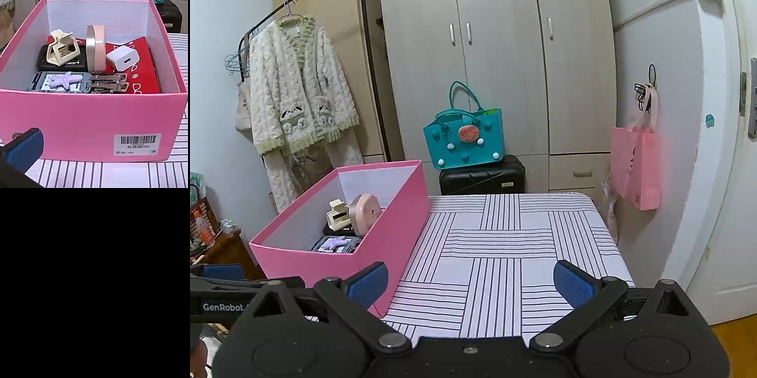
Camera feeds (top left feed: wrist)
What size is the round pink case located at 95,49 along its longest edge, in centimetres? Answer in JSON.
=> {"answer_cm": 8.0}
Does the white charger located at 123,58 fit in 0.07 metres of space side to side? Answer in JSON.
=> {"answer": true}
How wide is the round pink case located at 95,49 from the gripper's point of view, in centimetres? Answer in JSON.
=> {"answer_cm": 3.1}
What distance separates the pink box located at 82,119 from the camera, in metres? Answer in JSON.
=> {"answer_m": 0.237}
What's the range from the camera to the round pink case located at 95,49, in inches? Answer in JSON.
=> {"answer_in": 14.9}
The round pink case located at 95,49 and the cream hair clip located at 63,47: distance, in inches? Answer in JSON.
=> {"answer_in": 2.9}
